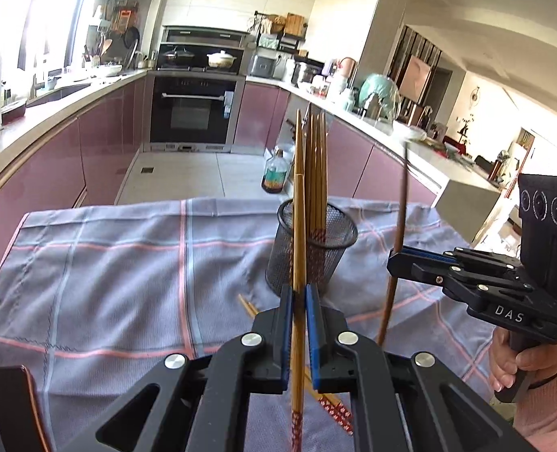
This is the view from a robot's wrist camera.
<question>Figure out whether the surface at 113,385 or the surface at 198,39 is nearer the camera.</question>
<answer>The surface at 113,385.</answer>
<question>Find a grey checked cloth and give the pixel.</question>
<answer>133,264</answer>
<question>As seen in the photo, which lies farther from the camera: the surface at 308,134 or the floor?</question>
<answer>The floor.</answer>
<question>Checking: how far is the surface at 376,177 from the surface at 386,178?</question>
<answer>7.0 centimeters.</answer>
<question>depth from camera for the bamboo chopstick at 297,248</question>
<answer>14.2 centimeters.</answer>
